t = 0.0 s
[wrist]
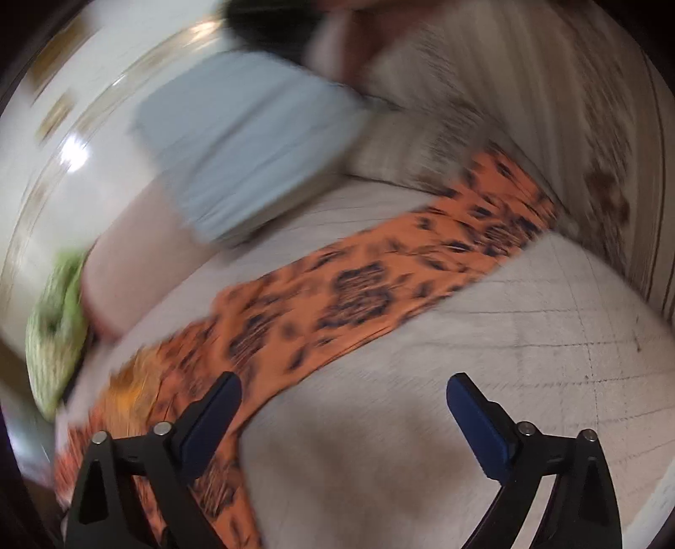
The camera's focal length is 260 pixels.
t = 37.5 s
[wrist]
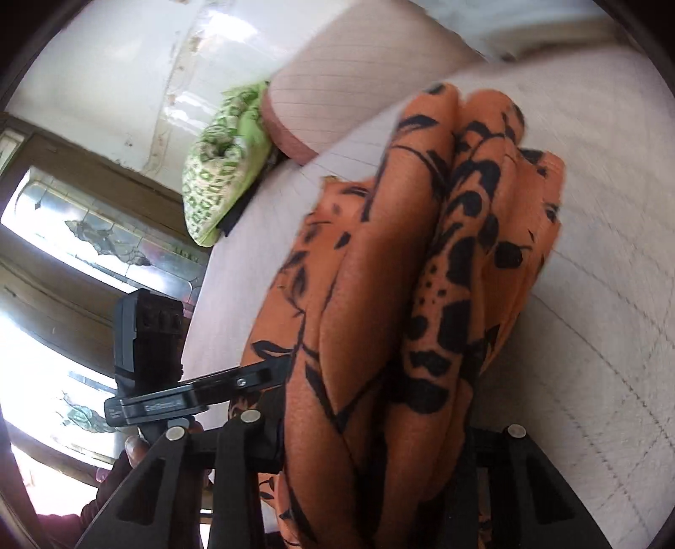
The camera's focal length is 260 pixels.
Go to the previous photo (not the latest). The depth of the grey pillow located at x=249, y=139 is 32.0 cm.
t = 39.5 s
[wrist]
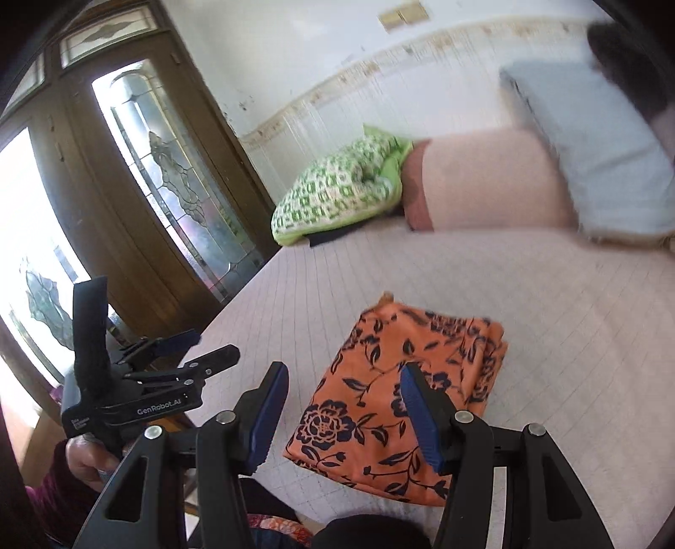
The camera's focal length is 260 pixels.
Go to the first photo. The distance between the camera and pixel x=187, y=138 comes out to 31.5 cm.
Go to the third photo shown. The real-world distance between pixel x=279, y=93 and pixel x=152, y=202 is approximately 76.9 cm.
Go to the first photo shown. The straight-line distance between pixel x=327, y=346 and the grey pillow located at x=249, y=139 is 32.0 cm.
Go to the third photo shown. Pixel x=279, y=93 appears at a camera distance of 93.0 cm.
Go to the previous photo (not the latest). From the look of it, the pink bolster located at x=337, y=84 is 37.9 cm from the camera.
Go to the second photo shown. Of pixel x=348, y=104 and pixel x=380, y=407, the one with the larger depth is pixel x=348, y=104.
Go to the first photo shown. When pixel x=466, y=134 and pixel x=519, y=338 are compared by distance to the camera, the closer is pixel x=519, y=338.
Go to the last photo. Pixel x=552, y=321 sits 30.7 cm from the camera.
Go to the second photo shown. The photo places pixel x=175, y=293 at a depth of 109.5 cm.
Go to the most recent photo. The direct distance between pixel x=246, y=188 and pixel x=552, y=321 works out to 139.4 cm.
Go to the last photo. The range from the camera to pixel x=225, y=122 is 106.3 cm.
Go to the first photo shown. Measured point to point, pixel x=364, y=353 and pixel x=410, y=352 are 3.8 cm apart.
